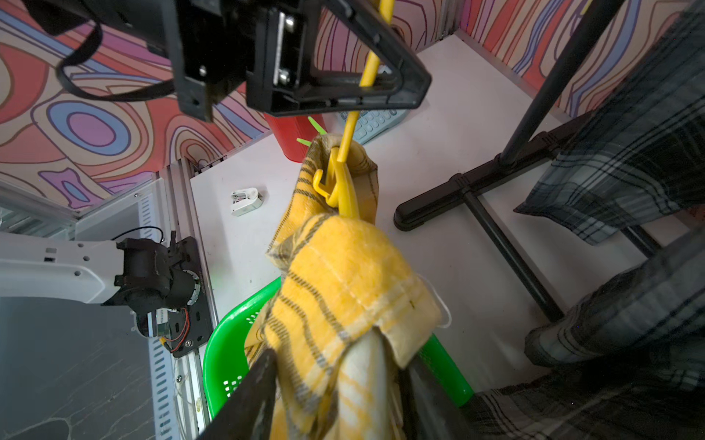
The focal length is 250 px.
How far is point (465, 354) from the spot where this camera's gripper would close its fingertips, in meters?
0.332

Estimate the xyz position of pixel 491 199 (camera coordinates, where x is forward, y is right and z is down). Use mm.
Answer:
(425, 262, -33)

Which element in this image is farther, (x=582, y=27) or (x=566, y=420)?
(x=582, y=27)

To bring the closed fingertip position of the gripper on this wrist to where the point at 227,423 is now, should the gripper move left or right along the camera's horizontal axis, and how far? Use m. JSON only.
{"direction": "left", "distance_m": 0.031}

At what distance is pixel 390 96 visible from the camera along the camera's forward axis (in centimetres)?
12.9

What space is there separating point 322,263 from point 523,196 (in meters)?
0.462

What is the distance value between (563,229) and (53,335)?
92.7cm

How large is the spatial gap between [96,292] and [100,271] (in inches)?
0.98

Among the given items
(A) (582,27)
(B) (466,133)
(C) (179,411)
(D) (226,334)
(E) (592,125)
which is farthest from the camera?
(B) (466,133)

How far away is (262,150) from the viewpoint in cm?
56.3

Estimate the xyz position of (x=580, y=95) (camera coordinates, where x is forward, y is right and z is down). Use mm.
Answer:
(444, 434, -209)

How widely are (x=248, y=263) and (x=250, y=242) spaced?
3.8 cm

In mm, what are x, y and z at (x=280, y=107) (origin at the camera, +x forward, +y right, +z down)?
(133, -33, -57)

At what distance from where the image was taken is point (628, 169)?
0.286 metres

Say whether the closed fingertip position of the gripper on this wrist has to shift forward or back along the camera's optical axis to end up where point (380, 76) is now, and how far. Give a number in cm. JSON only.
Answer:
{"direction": "forward", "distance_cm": 4.0}

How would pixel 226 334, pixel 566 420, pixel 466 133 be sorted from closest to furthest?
1. pixel 566 420
2. pixel 226 334
3. pixel 466 133

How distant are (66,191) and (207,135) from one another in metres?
0.318

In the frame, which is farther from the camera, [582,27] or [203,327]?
[203,327]

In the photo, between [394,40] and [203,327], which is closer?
[394,40]

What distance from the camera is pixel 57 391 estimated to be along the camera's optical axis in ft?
1.411

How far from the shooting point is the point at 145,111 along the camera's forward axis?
0.490m

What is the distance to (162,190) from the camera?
569 millimetres

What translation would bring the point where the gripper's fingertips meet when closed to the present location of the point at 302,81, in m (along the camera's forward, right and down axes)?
(0.036, -0.025, -0.119)

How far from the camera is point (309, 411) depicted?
0.070 metres

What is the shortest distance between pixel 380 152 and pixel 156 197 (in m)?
0.512

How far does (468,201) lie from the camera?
1.339 feet

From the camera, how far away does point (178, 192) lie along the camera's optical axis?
55.9 cm
